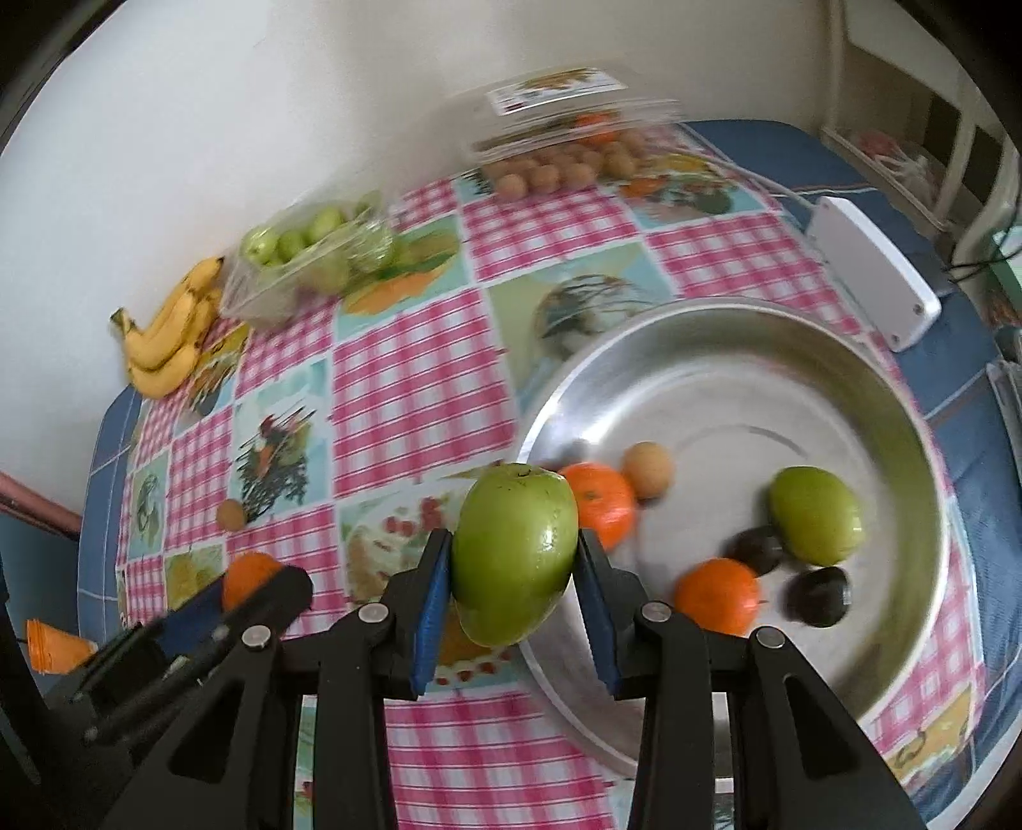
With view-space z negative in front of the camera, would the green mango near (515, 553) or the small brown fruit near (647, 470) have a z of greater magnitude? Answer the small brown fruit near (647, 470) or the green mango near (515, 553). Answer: the small brown fruit
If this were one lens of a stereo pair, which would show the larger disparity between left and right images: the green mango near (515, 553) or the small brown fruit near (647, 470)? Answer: the green mango
